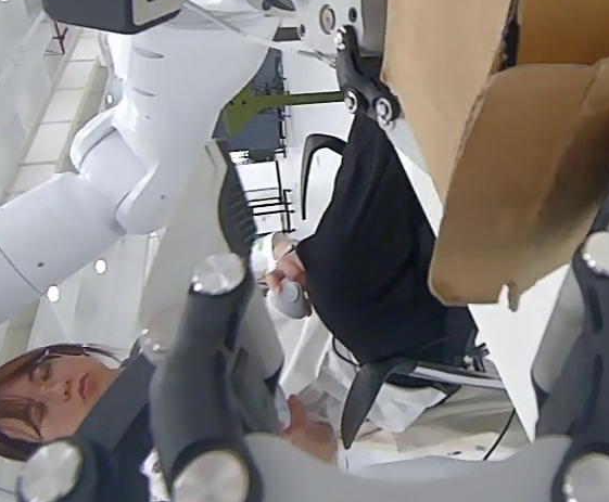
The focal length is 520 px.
Of the spot at (x=368, y=268) and the spot at (x=163, y=351), the camera is farther from the spot at (x=368, y=268).
Of the spot at (x=215, y=244) and the spot at (x=3, y=306), the camera is farther from the spot at (x=3, y=306).
Of the spot at (x=23, y=395) and the spot at (x=507, y=362), the camera is farther from the spot at (x=23, y=395).
The spot at (x=109, y=155) lies at roughly 0.52 metres from the camera.
